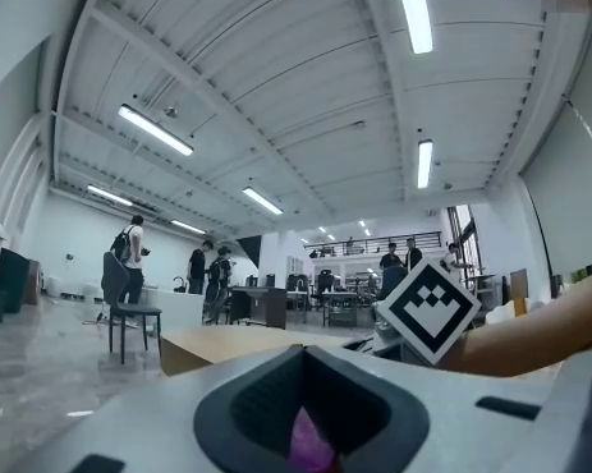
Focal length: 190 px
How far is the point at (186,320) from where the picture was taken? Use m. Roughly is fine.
Estimated at 2.51 m.
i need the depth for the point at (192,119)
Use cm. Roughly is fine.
237 cm.
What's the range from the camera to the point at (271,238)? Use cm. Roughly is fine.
I'd estimate 511 cm.
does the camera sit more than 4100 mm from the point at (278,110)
nope
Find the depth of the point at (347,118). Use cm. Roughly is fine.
Around 235 cm.
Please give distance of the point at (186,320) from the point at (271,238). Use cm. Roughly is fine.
Roughly 302 cm.
